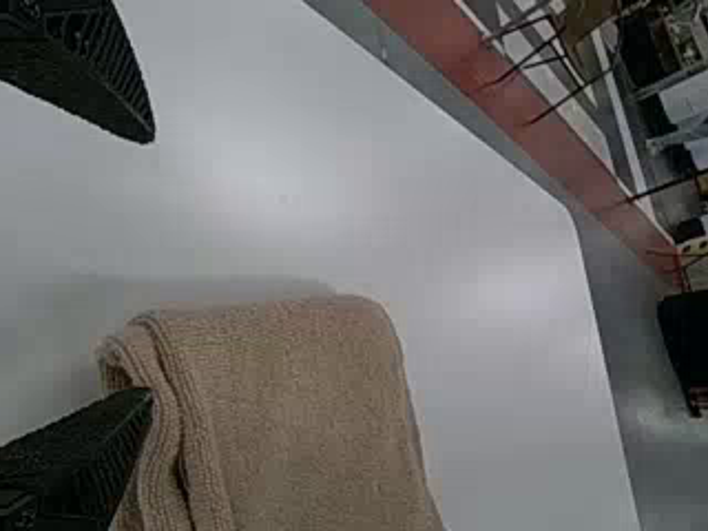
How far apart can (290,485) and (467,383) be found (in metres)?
0.227

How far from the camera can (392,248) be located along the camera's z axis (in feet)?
1.336

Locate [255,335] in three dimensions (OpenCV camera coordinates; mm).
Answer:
(-51, 36, 247)

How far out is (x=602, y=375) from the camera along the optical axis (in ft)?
2.203

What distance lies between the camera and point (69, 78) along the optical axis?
0.458ft

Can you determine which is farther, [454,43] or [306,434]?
[454,43]

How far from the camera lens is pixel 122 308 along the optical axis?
0.767 feet

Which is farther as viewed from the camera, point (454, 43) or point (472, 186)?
point (454, 43)

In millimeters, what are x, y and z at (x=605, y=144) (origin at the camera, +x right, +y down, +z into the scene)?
(2513, -1209, 4807)

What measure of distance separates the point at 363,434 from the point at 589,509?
0.391 m

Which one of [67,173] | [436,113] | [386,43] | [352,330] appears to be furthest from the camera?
[386,43]

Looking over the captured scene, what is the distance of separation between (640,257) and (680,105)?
3.276 metres

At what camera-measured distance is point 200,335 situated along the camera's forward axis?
0.224m

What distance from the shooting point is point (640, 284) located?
170.83 inches

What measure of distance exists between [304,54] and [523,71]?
3.715 m

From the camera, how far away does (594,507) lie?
535 mm

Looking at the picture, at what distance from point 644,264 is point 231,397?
17.235 feet

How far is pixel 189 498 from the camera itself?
0.211m

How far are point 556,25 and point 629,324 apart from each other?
2.280 m

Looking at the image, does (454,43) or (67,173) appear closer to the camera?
(67,173)

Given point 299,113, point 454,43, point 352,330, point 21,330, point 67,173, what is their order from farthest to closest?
point 454,43 > point 299,113 > point 352,330 > point 67,173 > point 21,330

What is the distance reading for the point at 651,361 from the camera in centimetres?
385.4

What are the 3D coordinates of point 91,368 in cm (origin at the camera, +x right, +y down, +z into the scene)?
(-12.0, 4.7, 21.5)
